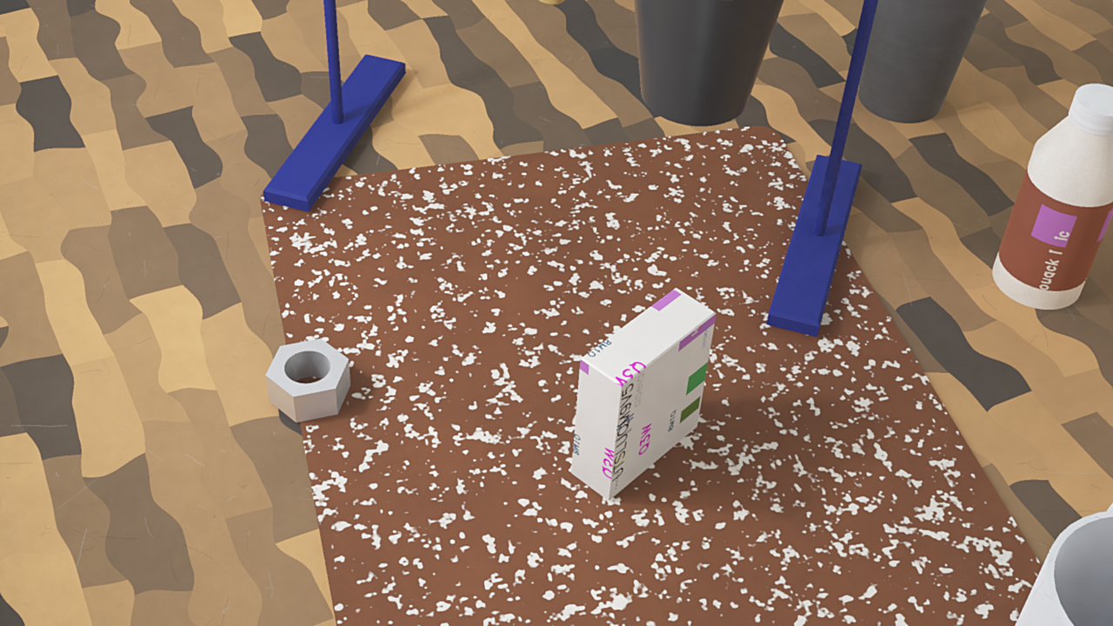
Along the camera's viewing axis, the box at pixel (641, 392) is 70.0 centimeters out.
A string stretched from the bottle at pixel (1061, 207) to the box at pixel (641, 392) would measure 28.4 centimeters.
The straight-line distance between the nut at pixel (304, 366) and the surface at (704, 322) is 22.3 centimeters.
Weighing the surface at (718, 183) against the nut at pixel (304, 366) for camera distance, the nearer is the nut at pixel (304, 366).
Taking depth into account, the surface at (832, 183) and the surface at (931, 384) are 13.2 centimeters apart.
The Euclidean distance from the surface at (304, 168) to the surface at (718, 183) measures 26.3 centimeters.
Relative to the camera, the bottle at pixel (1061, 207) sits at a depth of 81.1 centimeters.
